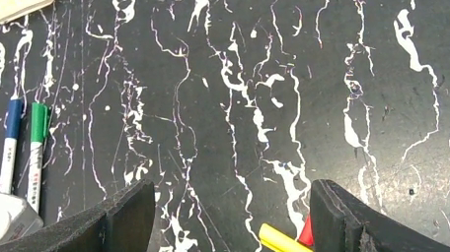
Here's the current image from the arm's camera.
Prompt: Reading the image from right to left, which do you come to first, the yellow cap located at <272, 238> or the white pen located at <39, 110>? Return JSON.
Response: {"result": "the yellow cap"}

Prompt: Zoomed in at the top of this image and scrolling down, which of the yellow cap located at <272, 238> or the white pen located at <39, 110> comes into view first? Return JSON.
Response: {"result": "the white pen"}

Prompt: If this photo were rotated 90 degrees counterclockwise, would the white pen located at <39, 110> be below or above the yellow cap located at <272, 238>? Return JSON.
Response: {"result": "below"}

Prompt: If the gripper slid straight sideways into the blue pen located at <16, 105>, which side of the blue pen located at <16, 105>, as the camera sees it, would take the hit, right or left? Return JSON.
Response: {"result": "right"}

